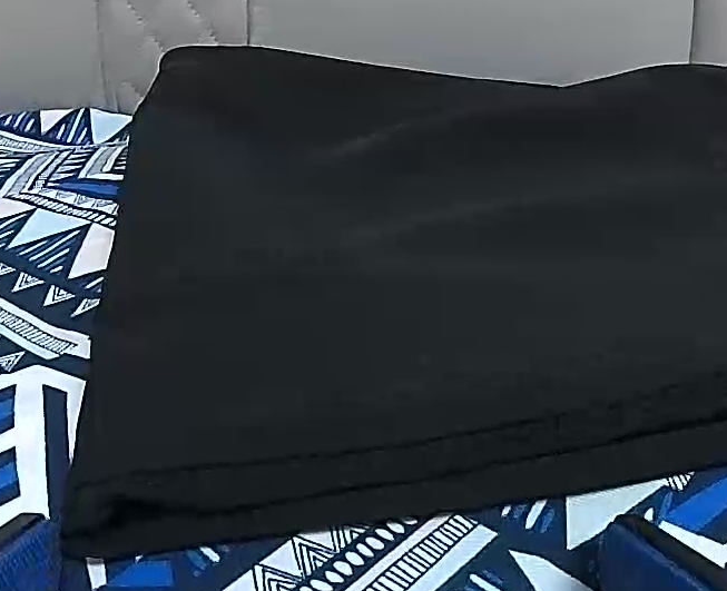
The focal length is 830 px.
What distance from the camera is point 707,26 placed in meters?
0.499

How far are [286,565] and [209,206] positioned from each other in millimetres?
113

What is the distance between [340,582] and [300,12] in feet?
1.165

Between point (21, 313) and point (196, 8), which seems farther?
point (196, 8)

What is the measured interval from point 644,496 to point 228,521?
0.085 meters

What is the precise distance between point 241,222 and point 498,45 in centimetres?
29.8

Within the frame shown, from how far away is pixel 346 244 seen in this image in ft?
0.676

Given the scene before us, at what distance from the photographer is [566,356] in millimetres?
169

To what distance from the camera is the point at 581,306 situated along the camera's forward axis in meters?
0.185

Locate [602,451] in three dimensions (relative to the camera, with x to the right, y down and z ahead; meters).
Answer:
(0.049, 0.031, 0.161)

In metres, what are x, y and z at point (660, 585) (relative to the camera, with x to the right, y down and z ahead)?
(0.045, 0.043, 0.113)

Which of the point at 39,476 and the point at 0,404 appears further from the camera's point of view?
the point at 0,404

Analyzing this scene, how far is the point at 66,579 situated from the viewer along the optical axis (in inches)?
5.62

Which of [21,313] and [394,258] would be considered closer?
[394,258]

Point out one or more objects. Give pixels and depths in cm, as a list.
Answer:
- black pants (508, 283): 19.5 cm

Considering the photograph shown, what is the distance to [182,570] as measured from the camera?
14.6 cm

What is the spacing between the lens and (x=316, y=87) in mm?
310

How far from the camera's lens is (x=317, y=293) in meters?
0.189
